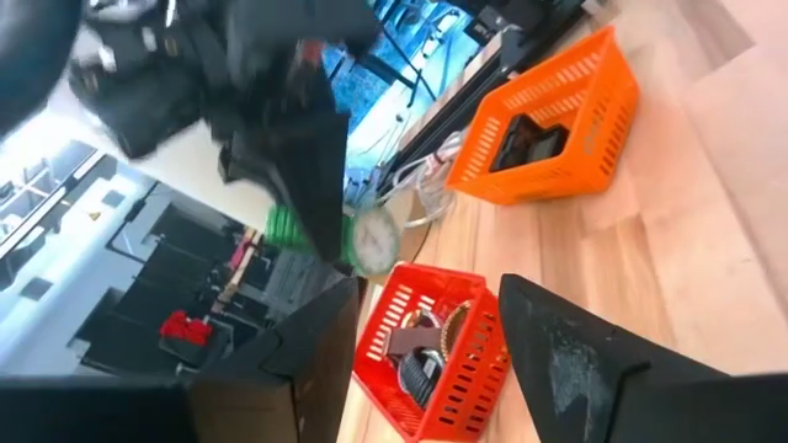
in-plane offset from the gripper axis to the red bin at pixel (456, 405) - right by 2.7 cm; down by 14.0 cm
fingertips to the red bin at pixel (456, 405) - 17.6 cm
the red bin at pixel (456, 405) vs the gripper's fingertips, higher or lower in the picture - lower
